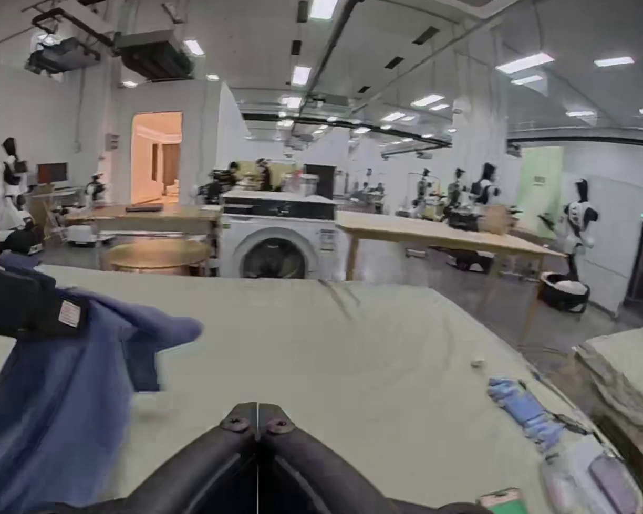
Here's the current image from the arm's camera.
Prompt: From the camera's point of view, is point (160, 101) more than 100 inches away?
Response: Yep

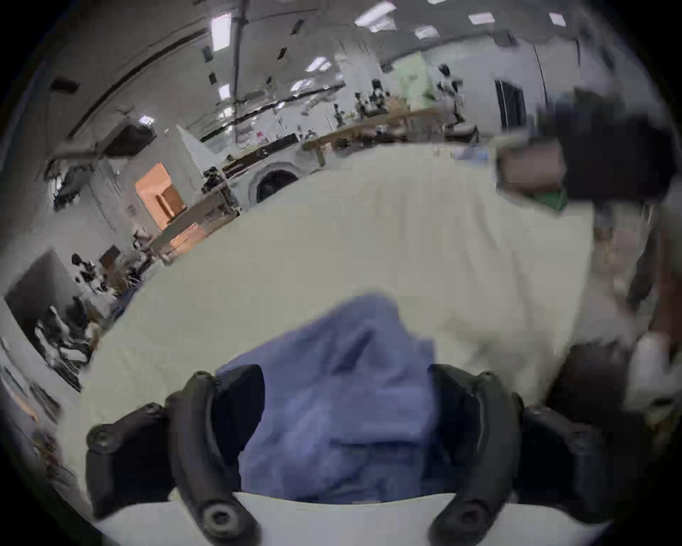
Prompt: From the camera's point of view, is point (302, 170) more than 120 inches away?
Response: Nope

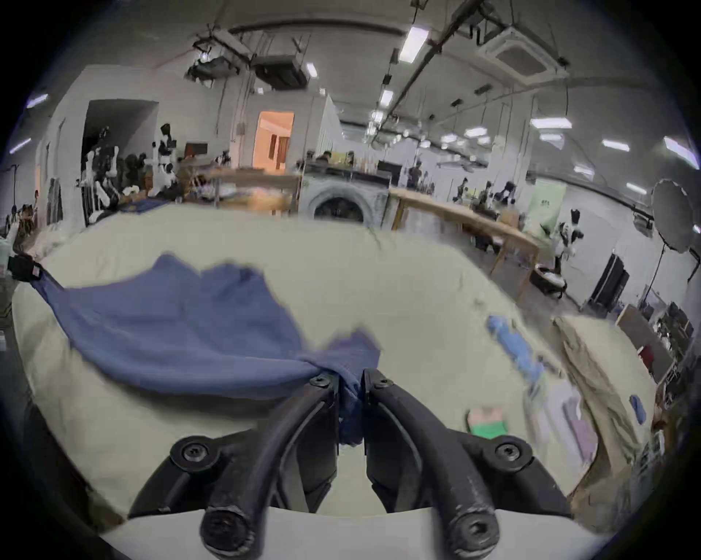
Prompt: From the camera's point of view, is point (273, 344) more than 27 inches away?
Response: Nope

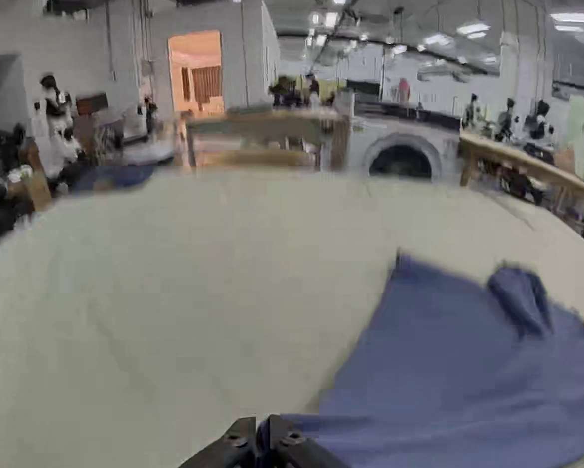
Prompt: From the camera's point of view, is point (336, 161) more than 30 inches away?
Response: Yep

